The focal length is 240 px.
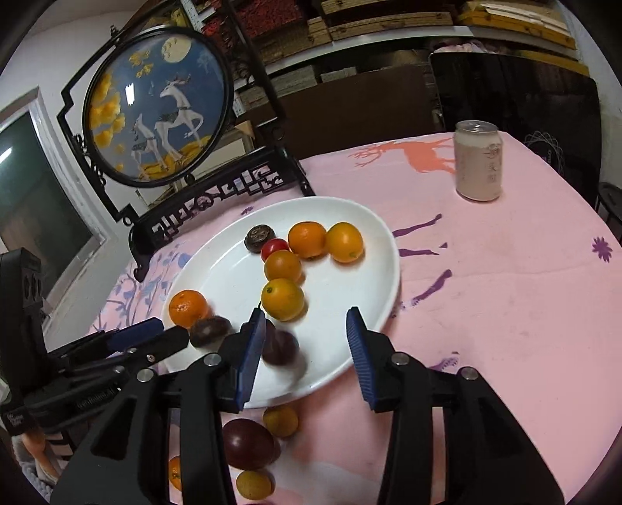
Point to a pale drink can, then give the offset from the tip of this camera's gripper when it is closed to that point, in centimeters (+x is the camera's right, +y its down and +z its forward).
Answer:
(478, 161), offset (18.7, -13.8, 7.0)

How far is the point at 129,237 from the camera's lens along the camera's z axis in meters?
0.39

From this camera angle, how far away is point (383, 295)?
0.17m

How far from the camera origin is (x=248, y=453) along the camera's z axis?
0.353 feet

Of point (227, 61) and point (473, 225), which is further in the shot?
point (227, 61)

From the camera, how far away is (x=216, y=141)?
35.9cm

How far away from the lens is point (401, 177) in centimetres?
32.9

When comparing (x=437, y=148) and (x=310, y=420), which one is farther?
(x=437, y=148)

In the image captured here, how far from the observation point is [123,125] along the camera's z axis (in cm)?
28.5

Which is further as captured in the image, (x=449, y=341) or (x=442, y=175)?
(x=442, y=175)

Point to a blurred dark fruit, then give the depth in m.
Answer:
(280, 348), 0.163 m

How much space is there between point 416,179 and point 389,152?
0.12 metres

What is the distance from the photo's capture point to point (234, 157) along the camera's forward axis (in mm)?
1109

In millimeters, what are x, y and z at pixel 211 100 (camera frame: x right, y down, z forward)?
(-160, -254, 314)

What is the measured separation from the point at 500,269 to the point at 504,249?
28 mm

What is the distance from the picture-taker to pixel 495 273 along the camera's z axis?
16.2 cm

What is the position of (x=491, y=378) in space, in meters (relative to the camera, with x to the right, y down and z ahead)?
(0.124, 0.085, 0.109)

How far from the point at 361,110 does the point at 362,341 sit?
102.6 centimetres

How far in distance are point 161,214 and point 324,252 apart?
1.162 ft
